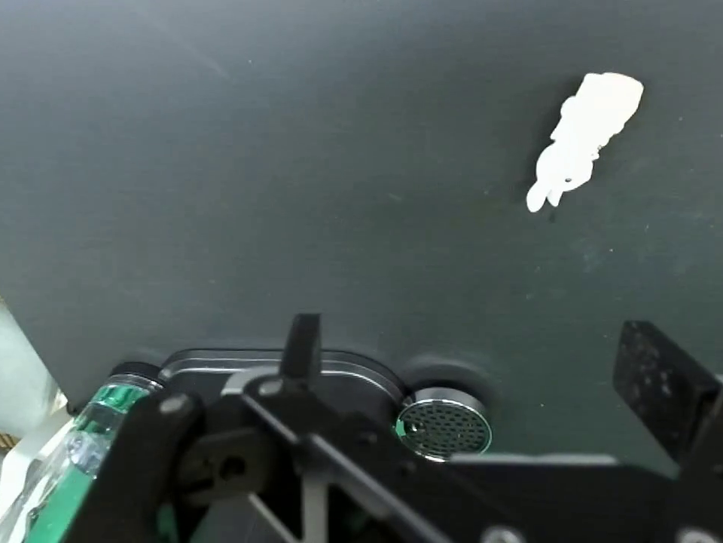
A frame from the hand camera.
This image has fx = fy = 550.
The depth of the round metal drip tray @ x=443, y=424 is 21 in.
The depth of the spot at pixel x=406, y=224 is 17 in.
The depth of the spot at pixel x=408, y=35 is 14 in.
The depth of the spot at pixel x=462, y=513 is 3 in.
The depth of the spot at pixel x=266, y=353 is 22 in.
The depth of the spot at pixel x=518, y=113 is 15 in.
